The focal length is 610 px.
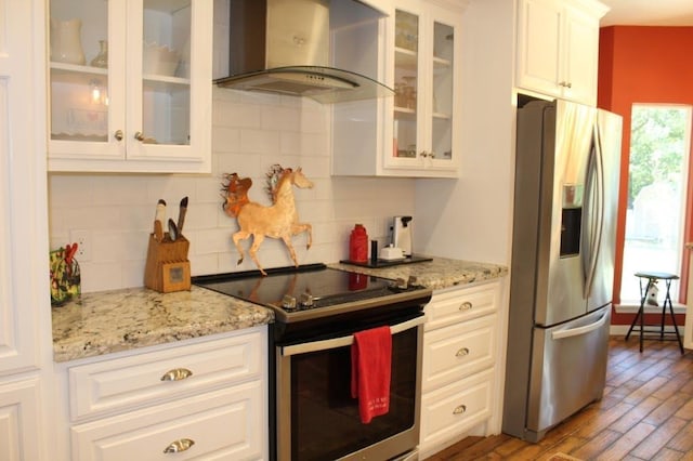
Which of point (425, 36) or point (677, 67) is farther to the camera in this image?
point (677, 67)

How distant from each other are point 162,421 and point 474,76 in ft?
7.76

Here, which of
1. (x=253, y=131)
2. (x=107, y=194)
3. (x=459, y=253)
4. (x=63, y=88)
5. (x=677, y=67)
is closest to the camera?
(x=63, y=88)

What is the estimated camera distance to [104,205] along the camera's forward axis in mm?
2348

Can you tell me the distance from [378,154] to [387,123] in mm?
155

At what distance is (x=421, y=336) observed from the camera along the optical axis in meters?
2.66

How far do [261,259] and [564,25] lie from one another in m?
2.13

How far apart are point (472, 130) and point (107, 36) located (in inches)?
78.2

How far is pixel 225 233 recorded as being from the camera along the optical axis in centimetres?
273

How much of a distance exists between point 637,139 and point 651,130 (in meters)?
0.14

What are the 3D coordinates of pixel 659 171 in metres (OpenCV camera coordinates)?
(2.75, -0.52, 5.31)

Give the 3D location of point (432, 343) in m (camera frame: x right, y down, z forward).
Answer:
(0.40, 0.53, 2.82)

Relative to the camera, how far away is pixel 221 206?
8.85ft

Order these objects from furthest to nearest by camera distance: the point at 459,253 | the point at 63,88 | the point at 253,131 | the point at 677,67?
the point at 677,67 → the point at 459,253 → the point at 253,131 → the point at 63,88

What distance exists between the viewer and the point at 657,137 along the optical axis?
5266 millimetres

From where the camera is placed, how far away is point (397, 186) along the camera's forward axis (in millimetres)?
3570

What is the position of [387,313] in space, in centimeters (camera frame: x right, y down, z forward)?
(16, 33, 243)

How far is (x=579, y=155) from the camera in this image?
3207mm

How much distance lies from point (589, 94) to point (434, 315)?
1829 millimetres

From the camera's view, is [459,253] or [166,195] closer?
[166,195]

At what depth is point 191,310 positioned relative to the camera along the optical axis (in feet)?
6.81

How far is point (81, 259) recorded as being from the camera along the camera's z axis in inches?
90.4
